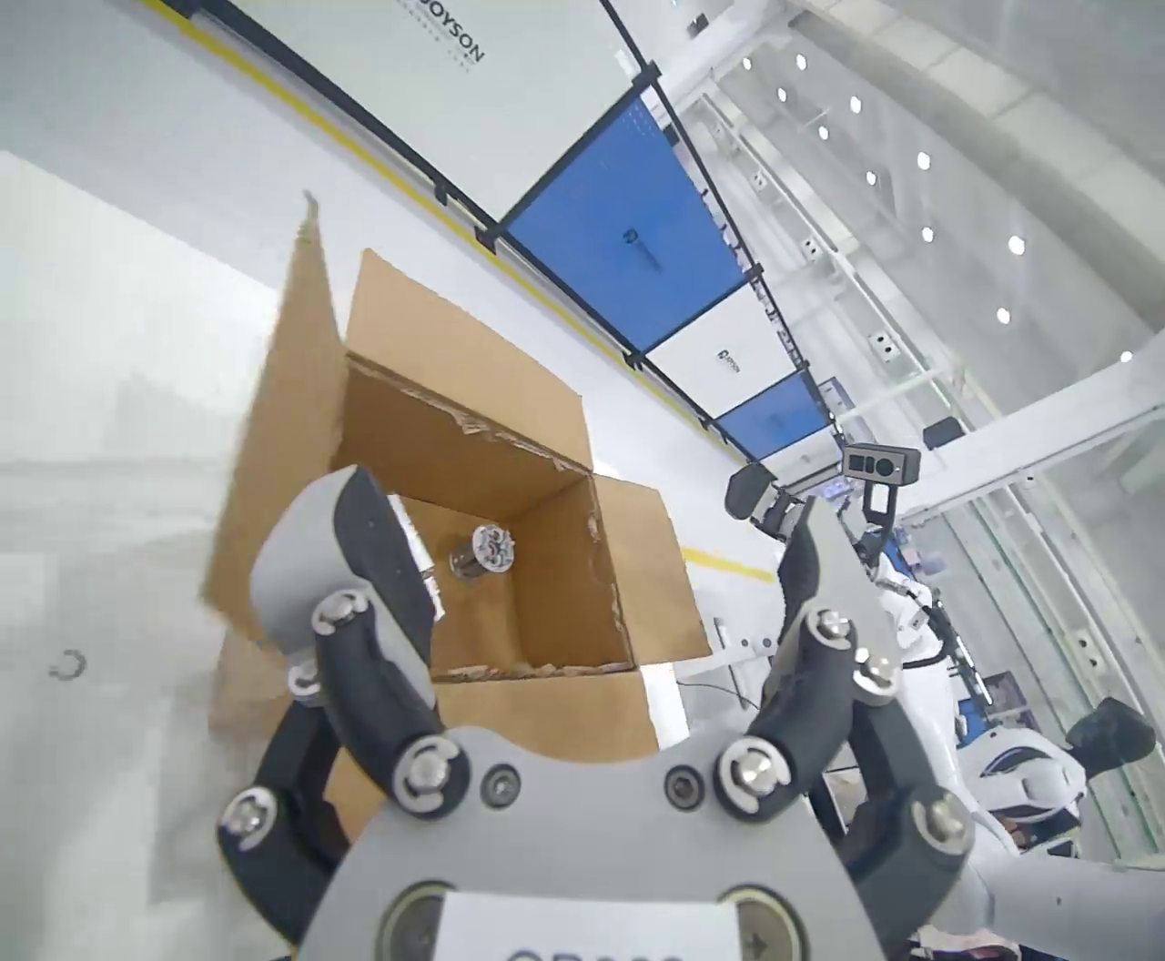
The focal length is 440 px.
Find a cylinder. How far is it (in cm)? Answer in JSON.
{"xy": [487, 551], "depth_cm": 48.2}
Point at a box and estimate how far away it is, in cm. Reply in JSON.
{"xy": [459, 425], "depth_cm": 40.8}
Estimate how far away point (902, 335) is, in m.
5.041
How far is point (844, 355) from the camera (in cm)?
537.6
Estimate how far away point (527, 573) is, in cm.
55.4
